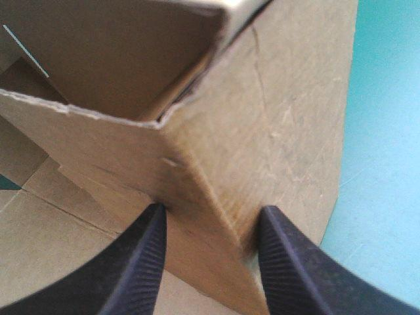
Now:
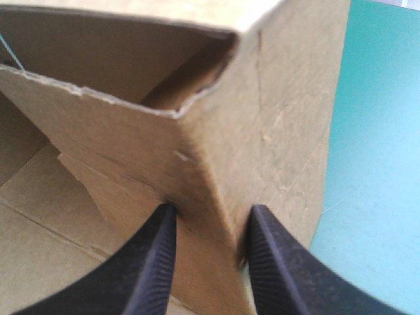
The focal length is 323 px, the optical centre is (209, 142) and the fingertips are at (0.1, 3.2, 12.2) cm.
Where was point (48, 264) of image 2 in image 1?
[77, 249]
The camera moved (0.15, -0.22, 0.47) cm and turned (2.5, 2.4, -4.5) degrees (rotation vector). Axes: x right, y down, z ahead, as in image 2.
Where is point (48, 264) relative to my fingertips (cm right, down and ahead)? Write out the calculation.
Match in image 1: (77, 249)
Lens distortion: small
Without the rotation = (77, 249) rotated by (-2.5, -2.4, 4.5) degrees = (50, 255)
Shift in y = 255 - 264 = -9 px, too small to triangulate
Depth: about 25.2 cm
Right of the camera: about -12.3 cm
Down from the camera: about 9.4 cm
From the fingertips = (right, down, depth) - fingertips = (-12.3, 9.4, 25.2) - (0.1, 3.2, 12.2) = (-12.4, 6.2, 13.0) cm
If I closed now, would that point be between the fingertips? no
